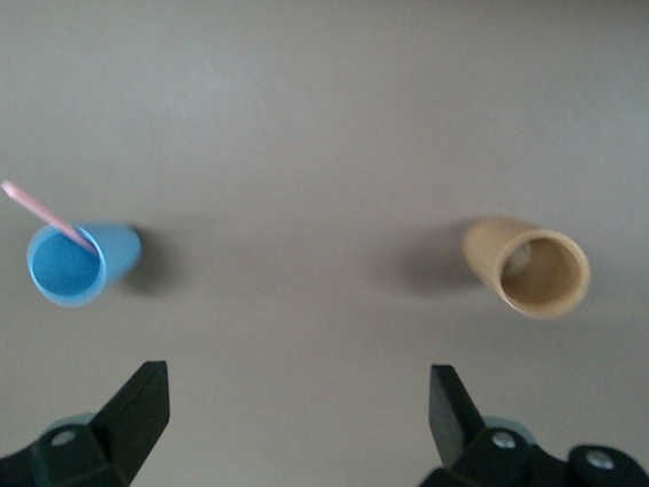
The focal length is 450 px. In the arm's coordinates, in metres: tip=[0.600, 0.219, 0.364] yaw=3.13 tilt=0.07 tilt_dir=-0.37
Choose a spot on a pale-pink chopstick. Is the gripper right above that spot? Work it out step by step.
Pale-pink chopstick: at (16, 193)
Going straight down, the gripper lands at: (342, 234)
Error right in the image: about -0.290 m
Error up in the image: about 0.058 m
Image right, in the arm's axes = (cos(yaw), sin(yaw)) = (cos(3.13), sin(3.13)) = (-1.000, 0.012)
Image up, in the arm's axes = (-sin(yaw), cos(yaw)) = (-0.012, -1.000)
Move = error right * image right + error up * image up = -0.290 * (-1.000, 0.012) + 0.058 * (-0.012, -1.000) = (0.289, -0.061) m
Target = tip + move = (0.600, 0.219) + (0.289, -0.061) = (0.889, 0.158) m
Length of the move = sqrt(0.289^2 + (-0.061)^2) = 0.295 m
Lined up (within 0.02 m)? 0.295 >= 0.02, so no
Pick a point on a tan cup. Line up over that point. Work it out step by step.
Tan cup: at (535, 267)
Going straight down, the gripper lands at: (342, 234)
Error right in the image: about 0.213 m
Error up in the image: about -0.033 m
Image right, in the arm's axes = (cos(yaw), sin(yaw)) = (cos(3.13), sin(3.13)) = (-1.000, 0.012)
Image up, in the arm's axes = (-sin(yaw), cos(yaw)) = (-0.012, -1.000)
Move = error right * image right + error up * image up = 0.213 * (-1.000, 0.012) + (-0.033) * (-0.012, -1.000) = (-0.213, 0.036) m
Target = tip + move = (0.600, 0.219) + (-0.213, 0.036) = (0.387, 0.255) m
Length of the move = sqrt((-0.213)^2 + 0.036^2) = 0.216 m
Lined up already (within 0.02 m)? 0.216 >= 0.02, so no
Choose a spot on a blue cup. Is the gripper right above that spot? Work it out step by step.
Blue cup: at (70, 276)
Going straight down, the gripper lands at: (342, 234)
Error right in the image: about -0.299 m
Error up in the image: about -0.037 m
Image right, in the arm's axes = (cos(yaw), sin(yaw)) = (cos(3.13), sin(3.13)) = (-1.000, 0.012)
Image up, in the arm's axes = (-sin(yaw), cos(yaw)) = (-0.012, -1.000)
Move = error right * image right + error up * image up = -0.299 * (-1.000, 0.012) + (-0.037) * (-0.012, -1.000) = (0.299, 0.033) m
Target = tip + move = (0.600, 0.219) + (0.299, 0.033) = (0.899, 0.252) m
Length of the move = sqrt(0.299^2 + 0.033^2) = 0.301 m
Lined up (within 0.02 m)? 0.301 >= 0.02, so no
